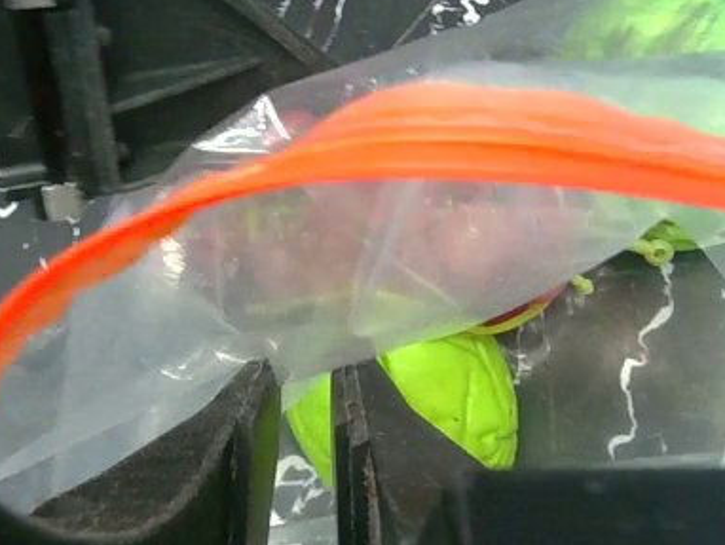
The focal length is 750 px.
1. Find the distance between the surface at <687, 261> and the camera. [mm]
235 mm
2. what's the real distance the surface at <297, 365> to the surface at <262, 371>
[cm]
1.0 cm
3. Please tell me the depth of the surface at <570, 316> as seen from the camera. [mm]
244 mm
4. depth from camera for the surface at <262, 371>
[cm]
13.6 cm
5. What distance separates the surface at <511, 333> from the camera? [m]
0.249 m
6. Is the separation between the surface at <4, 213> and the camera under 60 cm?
yes
